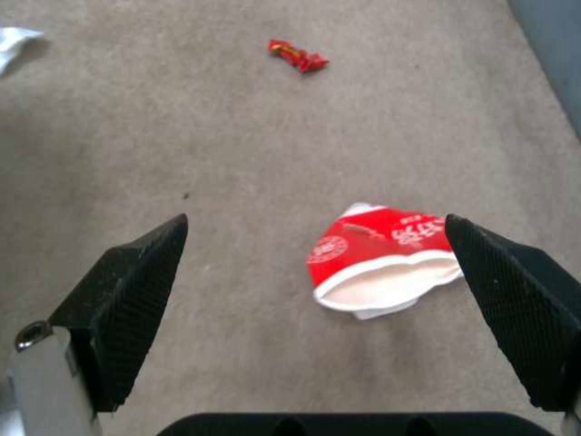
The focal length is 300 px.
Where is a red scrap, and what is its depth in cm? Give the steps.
Location: (307, 62)
Opposite edges: (268, 47), (322, 68)
Span in the image = √((322 − 268)² + (68 − 47)²) = 58 px
Physical span ≈ 7.5 cm
Depth = focal length × physical span / span in the image = 300 × 7.5 / 58 = 38.8 cm
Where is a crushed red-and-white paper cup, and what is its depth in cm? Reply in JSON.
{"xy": [380, 256], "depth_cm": 26.4}
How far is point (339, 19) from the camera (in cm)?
44.9
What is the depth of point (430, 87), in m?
0.413
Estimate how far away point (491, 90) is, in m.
0.429
